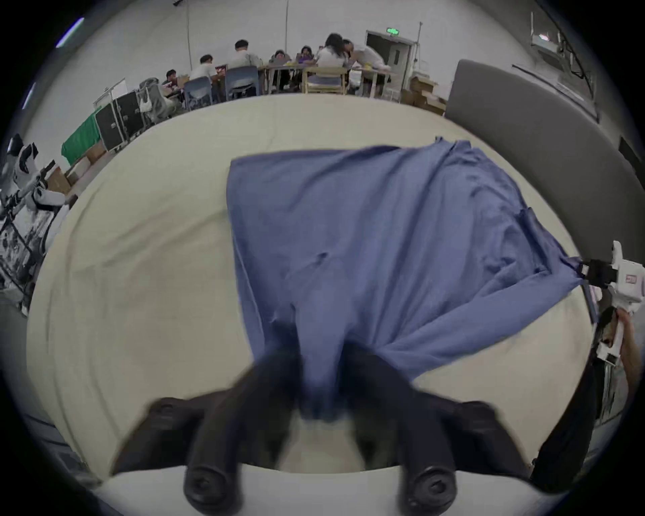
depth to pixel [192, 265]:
160 millimeters
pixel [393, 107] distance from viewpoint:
715 millimeters
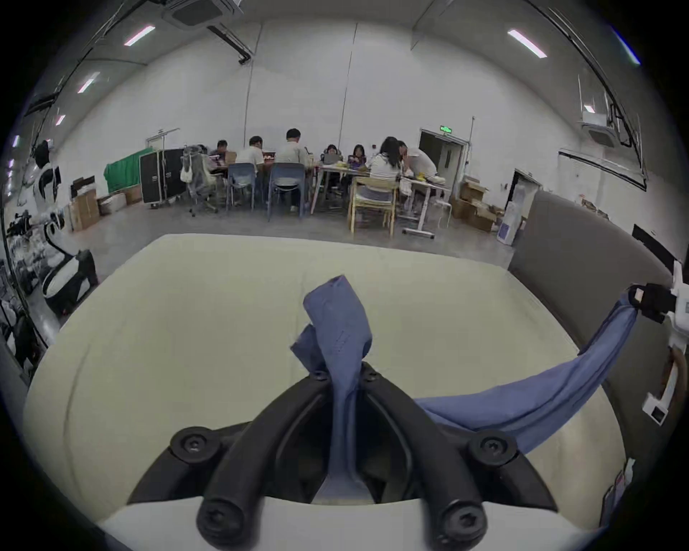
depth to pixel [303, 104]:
3810 millimeters
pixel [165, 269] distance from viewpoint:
578 millimeters
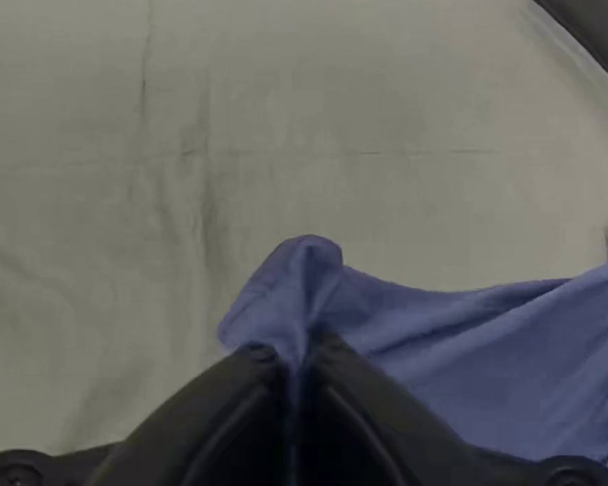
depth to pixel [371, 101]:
429 millimeters
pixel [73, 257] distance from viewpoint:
259 millimeters
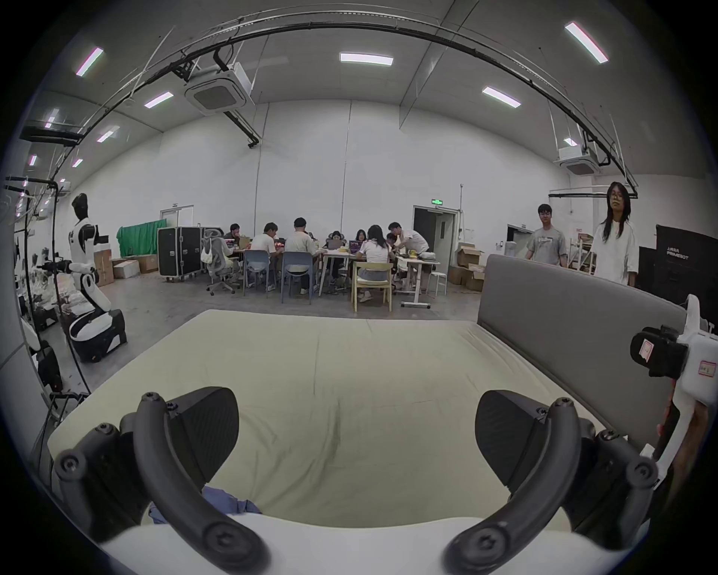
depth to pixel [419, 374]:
814 millimeters
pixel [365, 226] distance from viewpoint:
5778 millimeters
